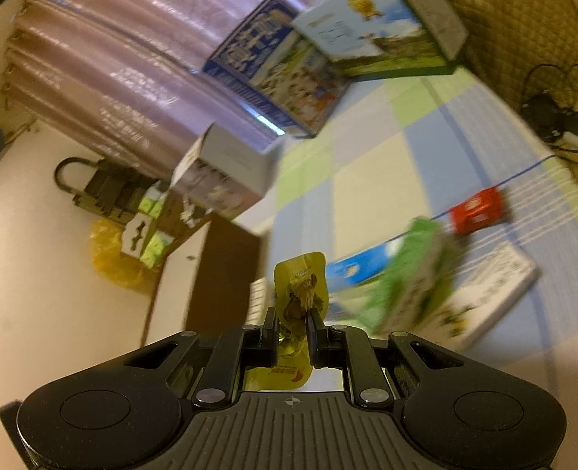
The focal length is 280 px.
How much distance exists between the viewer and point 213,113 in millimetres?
1562

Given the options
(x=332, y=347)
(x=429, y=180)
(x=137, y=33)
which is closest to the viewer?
(x=332, y=347)

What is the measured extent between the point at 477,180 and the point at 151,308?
0.644 metres

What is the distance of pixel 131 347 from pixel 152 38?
1886mm

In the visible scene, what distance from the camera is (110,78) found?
125.4 cm

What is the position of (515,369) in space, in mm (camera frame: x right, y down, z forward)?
(184, 107, 150)

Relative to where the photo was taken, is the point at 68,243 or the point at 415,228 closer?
the point at 415,228

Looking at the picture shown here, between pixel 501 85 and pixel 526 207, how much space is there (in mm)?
464

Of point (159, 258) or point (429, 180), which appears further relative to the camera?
point (159, 258)

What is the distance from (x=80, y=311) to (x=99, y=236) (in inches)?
19.92

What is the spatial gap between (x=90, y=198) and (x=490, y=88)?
2.231 meters

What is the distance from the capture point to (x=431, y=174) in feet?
1.019

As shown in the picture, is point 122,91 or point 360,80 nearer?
point 360,80

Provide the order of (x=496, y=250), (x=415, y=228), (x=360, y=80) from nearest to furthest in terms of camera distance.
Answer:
1. (x=496, y=250)
2. (x=415, y=228)
3. (x=360, y=80)

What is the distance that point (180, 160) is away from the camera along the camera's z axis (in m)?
1.853

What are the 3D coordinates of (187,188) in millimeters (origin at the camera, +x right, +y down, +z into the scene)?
(-235, -108, 614)

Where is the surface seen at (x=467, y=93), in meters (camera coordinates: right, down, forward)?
(0.254, -0.207, 0.304)

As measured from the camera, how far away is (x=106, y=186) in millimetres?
1752

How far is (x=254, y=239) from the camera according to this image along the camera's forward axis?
536 mm

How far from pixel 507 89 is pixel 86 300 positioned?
2210mm

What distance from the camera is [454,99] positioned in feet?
1.052

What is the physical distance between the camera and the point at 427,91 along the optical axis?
0.369 metres

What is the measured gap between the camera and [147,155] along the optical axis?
182.2cm
